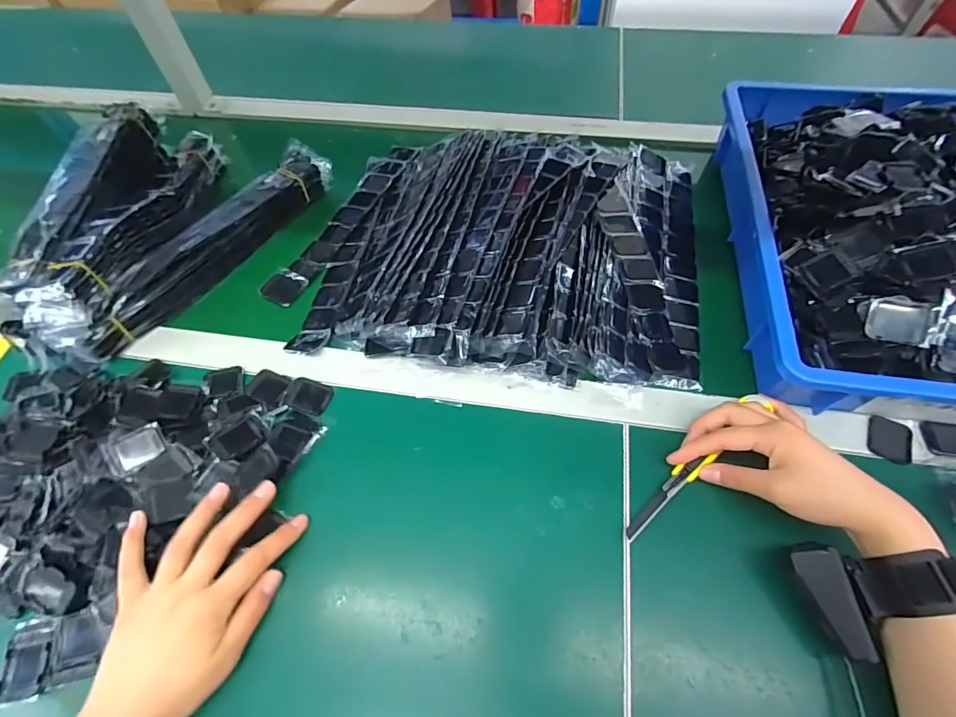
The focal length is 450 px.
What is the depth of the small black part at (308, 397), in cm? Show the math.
Edge pixels: (287, 389), (329, 404)
Real span ≈ 4.4 cm
Span in pixels = √((329 − 287)² + (404 − 389)²) = 45 px
Depth = focal length × real span ÷ span in pixels = 450 × 4.4 ÷ 45 = 44.0 cm
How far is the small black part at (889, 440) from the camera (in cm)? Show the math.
Edge pixels: (889, 419), (889, 461)
Real span ≈ 3.7 cm
Span in pixels = 461 − 419 = 42 px
Depth = focal length × real span ÷ span in pixels = 450 × 3.7 ÷ 42 = 39.6 cm
